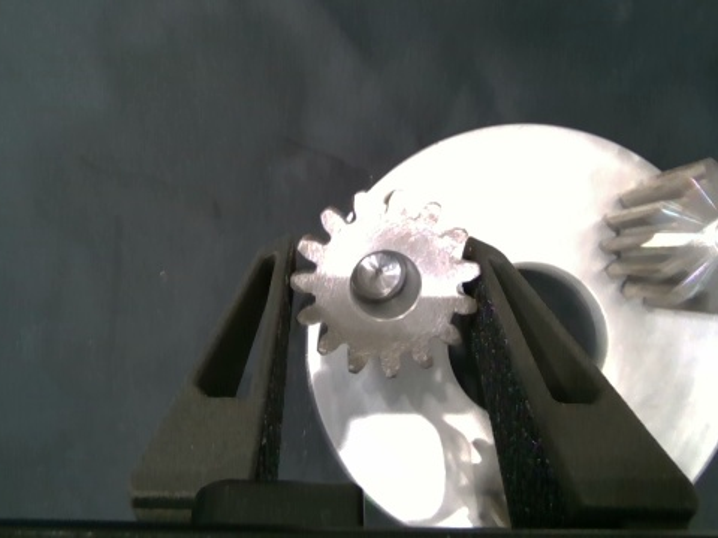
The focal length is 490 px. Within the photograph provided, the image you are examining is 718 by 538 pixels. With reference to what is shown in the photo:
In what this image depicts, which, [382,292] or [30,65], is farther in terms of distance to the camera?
[30,65]

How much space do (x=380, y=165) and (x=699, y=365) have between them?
0.121 metres

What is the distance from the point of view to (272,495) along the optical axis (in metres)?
0.060

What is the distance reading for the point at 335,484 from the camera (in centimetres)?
6.2

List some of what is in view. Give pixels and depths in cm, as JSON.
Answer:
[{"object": "white disc", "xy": [667, 390], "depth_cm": 15.8}, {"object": "carrier pin", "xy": [379, 275], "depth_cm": 11.6}]

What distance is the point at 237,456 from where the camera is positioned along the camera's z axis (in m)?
0.067

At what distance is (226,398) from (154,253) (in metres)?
0.097

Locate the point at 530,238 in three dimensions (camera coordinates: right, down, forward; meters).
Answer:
(0.053, -0.010, 0.154)

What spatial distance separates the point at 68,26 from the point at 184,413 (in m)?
0.150

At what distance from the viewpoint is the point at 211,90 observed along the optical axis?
15.7 centimetres

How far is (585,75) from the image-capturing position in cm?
16.4

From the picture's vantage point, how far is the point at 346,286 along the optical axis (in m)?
0.106

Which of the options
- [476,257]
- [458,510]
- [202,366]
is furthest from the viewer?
[458,510]

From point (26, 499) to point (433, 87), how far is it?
19.1 cm

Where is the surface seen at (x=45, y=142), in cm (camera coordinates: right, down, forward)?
(-10.3, -4.2, 15.4)

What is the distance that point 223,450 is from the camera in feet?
0.221

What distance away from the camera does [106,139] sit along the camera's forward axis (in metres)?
0.155

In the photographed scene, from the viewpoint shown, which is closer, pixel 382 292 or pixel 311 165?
pixel 382 292
